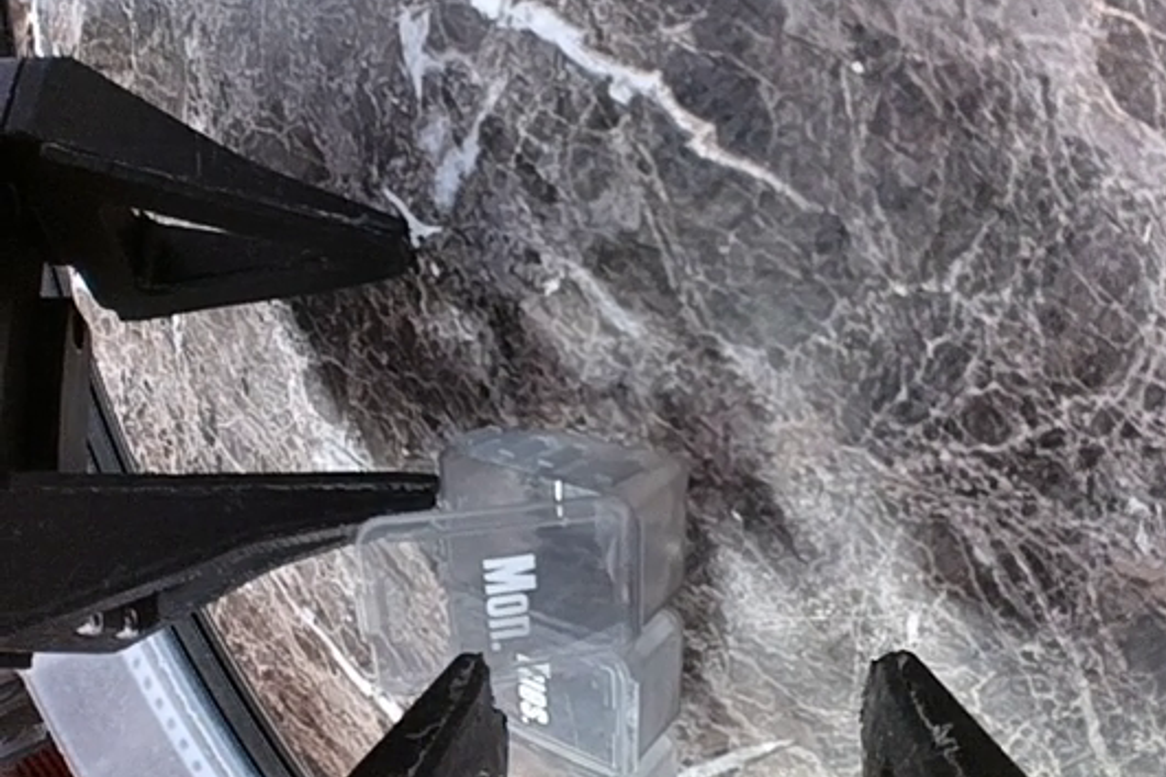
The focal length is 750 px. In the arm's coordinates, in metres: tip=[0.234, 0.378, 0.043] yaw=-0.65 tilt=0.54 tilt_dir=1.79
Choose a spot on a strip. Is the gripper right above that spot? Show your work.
Strip: pixel (576, 602)
Where the gripper would land: (759, 597)
Offset right in the image ~ -0.020 m
Offset up in the image ~ 0.008 m
Image right, in the arm's axes = (cos(yaw), sin(yaw)) = (cos(-0.65), sin(-0.65)) = (0.796, -0.605)
Image up, in the arm's axes = (-sin(yaw), cos(yaw)) = (0.605, 0.796)
Move = offset right * image right + offset up * image up = -0.020 * (0.796, -0.605) + 0.008 * (0.605, 0.796) = (-0.011, 0.018) m
Goal = tip + move = (0.234, 0.378) + (-0.011, 0.018) = (0.223, 0.396) m
Distance to move = sqrt((-0.011)**2 + 0.018**2) = 0.021 m
Lined up (within 0.02 m)? 0.021 >= 0.02, so no
